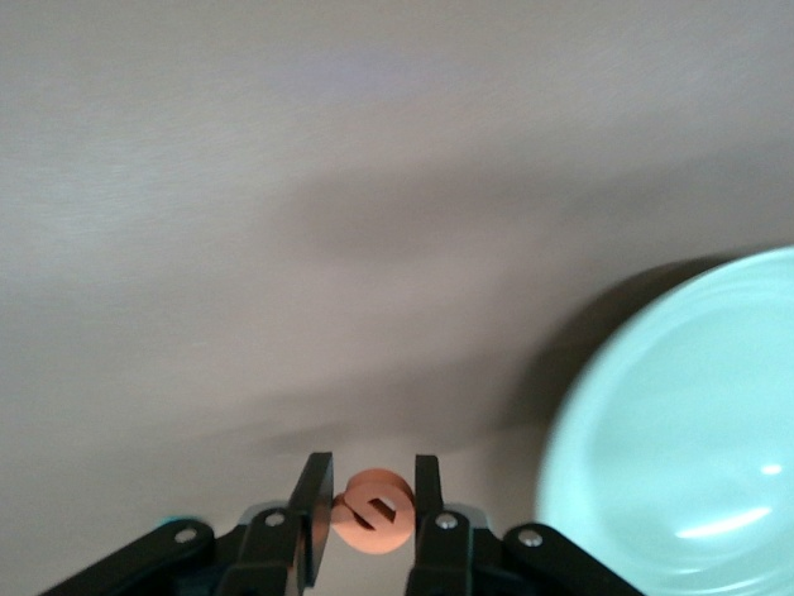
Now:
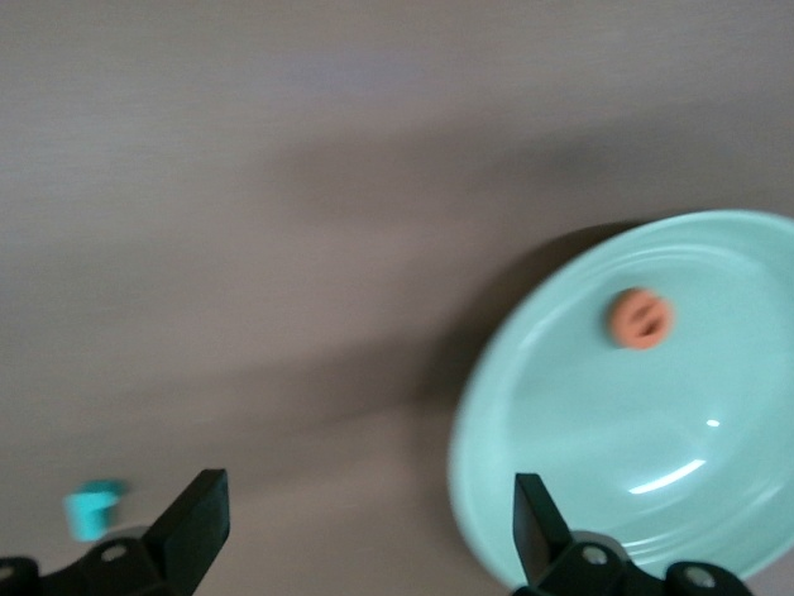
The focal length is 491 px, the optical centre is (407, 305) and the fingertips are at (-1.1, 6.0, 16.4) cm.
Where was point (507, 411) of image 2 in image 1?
[586, 455]
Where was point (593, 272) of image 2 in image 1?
[678, 310]
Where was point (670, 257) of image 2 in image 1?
[753, 293]
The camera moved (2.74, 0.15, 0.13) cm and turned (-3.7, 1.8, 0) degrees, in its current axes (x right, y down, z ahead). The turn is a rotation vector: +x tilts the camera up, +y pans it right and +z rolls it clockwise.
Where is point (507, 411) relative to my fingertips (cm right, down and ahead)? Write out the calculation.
Same point in image 1: (586, 455)
Lens distortion: small
Corrected for the turn = (586, 455) rotated by (3.7, -1.8, 0) degrees = (566, 420)
Parallax in x = 566 - 507 = 59 px
Pixels from centre = 566 - 407 = 159 px
Depth = (focal length * move right - pixels from centre * move ahead) / parallax = (491 * 2.74 - 159 * 0.13) / 59 = (1345.34 - 20.67) / 59 = 1324.67 / 59 = 22.5 cm
Right of the camera = (x - centre x) * depth / focal length = (507 - 407) * 22.5 / 491 = 4.6 cm
Down from the camera = (y - centre y) * depth / focal length = (411 - 305) * 22.5 / 491 = 4.9 cm
Offset = (right, down, depth) - fingertips = (4.6, 4.9, 22.5) - (-1.1, 6.0, 16.4) = (5.7, -1.1, 6.1) cm
Between the fingers? no
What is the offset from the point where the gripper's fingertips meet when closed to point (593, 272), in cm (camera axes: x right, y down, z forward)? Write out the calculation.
Same point in image 1: (678, 310)
Lens distortion: small
Corrected for the turn = (678, 310) rotated by (3.7, -1.8, 0) degrees = (659, 278)
Parallax in x = 659 - 593 = 66 px
Pixels from centre = 659 - 407 = 252 px
Depth = (focal length * move right - pixels from centre * move ahead) / parallax = (491 * 2.74 - 252 * 0.13) / 66 = (1345.34 - 32.76) / 66 = 1312.58 / 66 = 19.9 cm
Right of the camera = (x - centre x) * depth / focal length = (593 - 407) * 19.9 / 491 = 7.5 cm
Down from the camera = (y - centre y) * depth / focal length = (272 - 305) * 19.9 / 491 = -1.3 cm
Offset = (right, down, depth) - fingertips = (7.5, -1.3, 19.9) - (-1.1, 6.0, 16.4) = (8.6, -7.3, 3.5) cm
Between the fingers? no
